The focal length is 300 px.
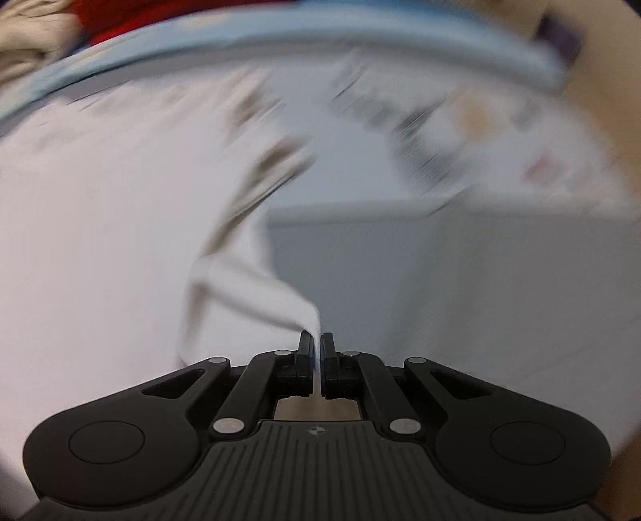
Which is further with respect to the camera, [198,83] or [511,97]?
[511,97]

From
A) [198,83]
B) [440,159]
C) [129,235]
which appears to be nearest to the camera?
[129,235]

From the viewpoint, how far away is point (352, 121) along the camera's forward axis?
12.44 inches

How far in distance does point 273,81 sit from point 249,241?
0.834ft

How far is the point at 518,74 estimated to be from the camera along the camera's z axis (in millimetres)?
466

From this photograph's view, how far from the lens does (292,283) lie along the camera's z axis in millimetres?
231

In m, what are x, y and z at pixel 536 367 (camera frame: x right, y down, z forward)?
(0.202, 0.091, 0.211)

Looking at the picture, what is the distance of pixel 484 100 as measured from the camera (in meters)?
0.380

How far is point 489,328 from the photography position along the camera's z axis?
22.5cm

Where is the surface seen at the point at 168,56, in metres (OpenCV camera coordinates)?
(-0.263, -0.378, 0.384)

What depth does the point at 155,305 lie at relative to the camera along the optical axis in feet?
0.703

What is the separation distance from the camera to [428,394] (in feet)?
0.229

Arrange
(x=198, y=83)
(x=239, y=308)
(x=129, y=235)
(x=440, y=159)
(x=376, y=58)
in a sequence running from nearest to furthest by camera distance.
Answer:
(x=239, y=308) < (x=129, y=235) < (x=440, y=159) < (x=198, y=83) < (x=376, y=58)

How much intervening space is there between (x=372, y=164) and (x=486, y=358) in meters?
0.213

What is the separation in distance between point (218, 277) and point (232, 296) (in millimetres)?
27

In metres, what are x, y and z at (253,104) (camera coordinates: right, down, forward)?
(-0.078, -0.201, 0.322)

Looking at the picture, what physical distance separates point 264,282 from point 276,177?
11.3 centimetres

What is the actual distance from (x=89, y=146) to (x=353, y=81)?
370 millimetres

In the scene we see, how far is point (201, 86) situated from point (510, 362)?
1.590 feet

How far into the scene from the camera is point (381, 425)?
0.057 metres

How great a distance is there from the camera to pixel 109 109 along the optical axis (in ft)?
1.041

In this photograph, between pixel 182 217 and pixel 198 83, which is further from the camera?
pixel 198 83

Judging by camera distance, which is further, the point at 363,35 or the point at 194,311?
the point at 363,35
